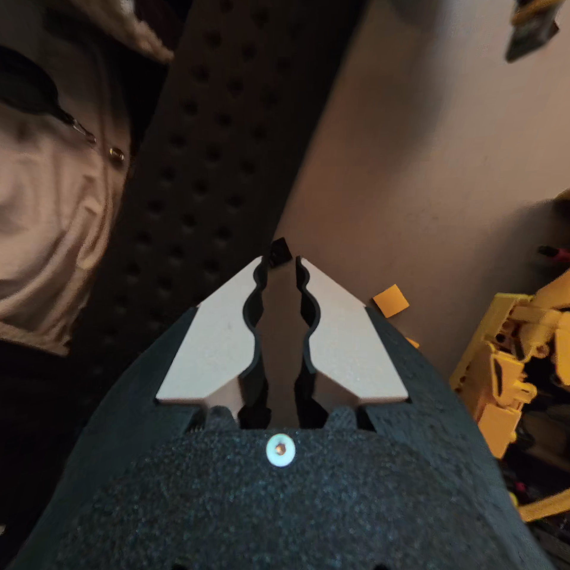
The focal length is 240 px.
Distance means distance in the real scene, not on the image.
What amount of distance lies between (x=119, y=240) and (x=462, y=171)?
0.739 ft

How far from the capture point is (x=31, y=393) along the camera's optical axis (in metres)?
0.162

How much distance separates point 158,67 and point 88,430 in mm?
244

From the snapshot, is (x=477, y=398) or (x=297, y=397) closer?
(x=477, y=398)

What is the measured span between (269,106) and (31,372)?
235mm

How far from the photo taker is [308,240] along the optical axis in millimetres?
164

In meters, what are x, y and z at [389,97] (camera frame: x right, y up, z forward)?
(0.069, 0.123, 0.157)

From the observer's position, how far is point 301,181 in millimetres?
164

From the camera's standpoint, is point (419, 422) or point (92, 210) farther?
point (92, 210)

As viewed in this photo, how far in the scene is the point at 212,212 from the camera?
5.85 inches

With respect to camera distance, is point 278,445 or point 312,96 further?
point 312,96

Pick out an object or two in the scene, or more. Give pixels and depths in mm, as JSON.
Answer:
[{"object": "dark perforated strip", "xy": [197, 154], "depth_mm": 148}, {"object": "car", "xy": [506, 364], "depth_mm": 113}, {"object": "yellow square tile", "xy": [391, 300], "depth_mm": 156}]

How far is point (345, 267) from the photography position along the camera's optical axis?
0.162 metres

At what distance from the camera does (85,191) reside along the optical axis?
17.6cm

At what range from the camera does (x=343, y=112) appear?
160mm

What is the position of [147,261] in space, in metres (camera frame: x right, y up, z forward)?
(-0.088, 0.015, 0.152)

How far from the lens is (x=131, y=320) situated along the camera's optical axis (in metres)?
0.153

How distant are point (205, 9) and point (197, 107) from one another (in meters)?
0.059
